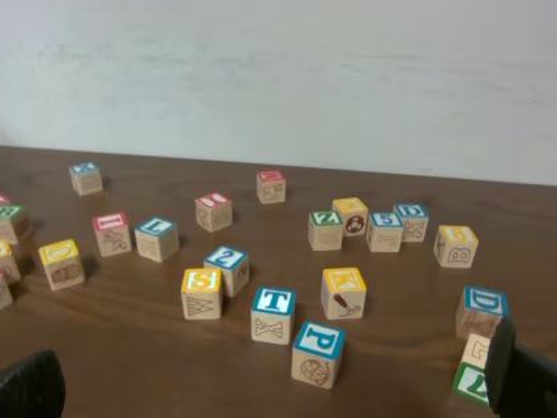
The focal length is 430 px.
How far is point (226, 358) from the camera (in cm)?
31.2
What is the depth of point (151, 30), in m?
0.551
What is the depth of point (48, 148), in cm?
66.6
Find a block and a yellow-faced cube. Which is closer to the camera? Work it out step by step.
Block: at (318, 344), depth: about 28.1 cm
Yellow-faced cube: at (454, 248), depth: about 40.4 cm
Compare the depths: 28.1 < 40.4
Closer: block
